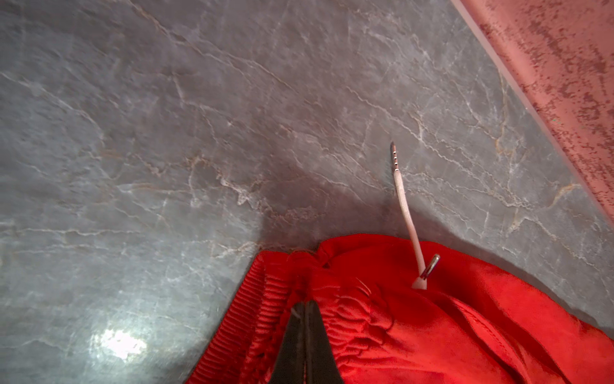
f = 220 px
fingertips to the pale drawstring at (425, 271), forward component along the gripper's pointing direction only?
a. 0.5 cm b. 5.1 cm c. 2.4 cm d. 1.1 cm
b
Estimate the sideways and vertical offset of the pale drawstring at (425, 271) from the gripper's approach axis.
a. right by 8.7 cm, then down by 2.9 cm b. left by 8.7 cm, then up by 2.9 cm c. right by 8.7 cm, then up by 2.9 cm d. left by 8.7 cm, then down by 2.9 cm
a
